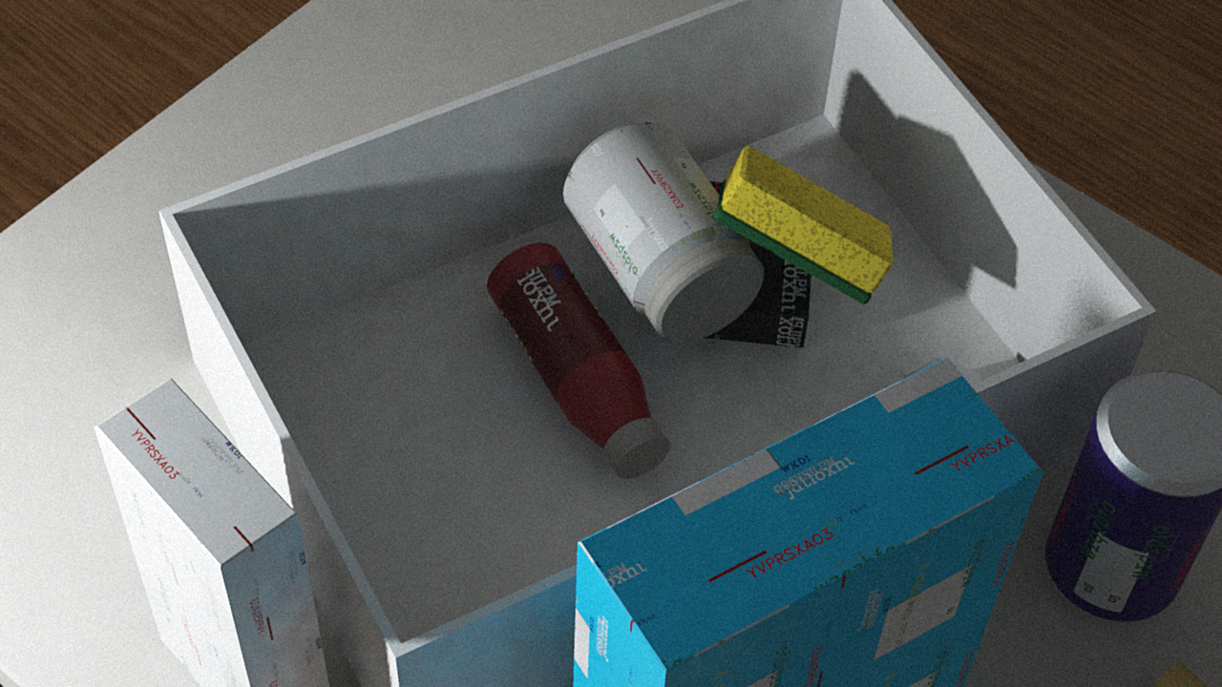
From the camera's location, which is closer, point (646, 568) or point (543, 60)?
point (646, 568)

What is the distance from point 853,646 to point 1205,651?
10.41 inches

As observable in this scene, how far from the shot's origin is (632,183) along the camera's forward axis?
101.0 centimetres

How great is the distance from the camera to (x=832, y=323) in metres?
1.078

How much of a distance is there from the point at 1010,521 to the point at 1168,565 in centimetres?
18.8

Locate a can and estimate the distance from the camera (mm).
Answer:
[1139,497], 896 mm

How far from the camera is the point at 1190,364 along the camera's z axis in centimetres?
107.3

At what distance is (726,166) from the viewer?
1139 millimetres

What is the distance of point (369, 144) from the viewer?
3.251 ft

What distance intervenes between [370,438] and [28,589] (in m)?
0.178

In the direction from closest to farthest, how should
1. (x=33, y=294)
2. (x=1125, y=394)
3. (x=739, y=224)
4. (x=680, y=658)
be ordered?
(x=680, y=658) < (x=1125, y=394) < (x=739, y=224) < (x=33, y=294)

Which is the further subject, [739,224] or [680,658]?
[739,224]

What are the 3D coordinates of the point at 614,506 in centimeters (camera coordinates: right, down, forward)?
(0.2, 7.9, 100.9)

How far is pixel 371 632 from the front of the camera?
85.9cm

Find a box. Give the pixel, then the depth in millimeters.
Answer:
(213,547), 787 millimeters

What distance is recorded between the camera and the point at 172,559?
84.2cm

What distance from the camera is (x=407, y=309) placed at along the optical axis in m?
1.076

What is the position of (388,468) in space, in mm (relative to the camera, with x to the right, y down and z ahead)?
(-110, 61, 1019)

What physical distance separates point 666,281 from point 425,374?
144 millimetres
